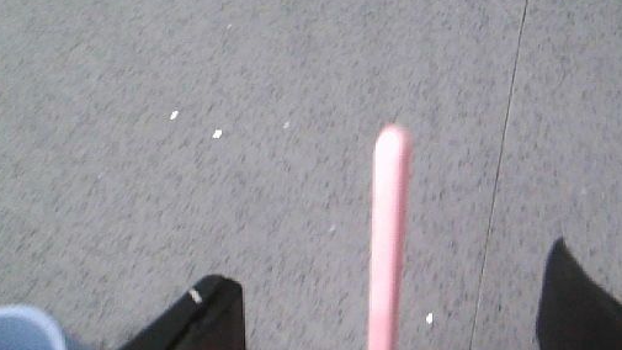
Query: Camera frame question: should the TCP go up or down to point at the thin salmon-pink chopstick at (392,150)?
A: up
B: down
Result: A
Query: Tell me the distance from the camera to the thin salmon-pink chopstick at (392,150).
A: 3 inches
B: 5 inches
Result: B
